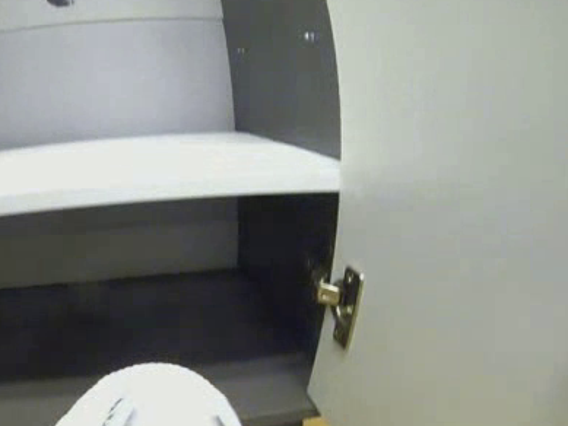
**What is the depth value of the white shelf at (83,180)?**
It's about 28.6 centimeters away.

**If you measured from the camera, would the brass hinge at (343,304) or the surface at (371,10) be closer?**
The surface at (371,10).

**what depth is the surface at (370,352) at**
It's about 29.7 centimeters away.

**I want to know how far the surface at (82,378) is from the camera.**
About 34.2 centimeters.

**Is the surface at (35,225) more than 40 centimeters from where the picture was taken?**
Yes.

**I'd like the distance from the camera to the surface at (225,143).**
Estimated at 44.8 centimeters.

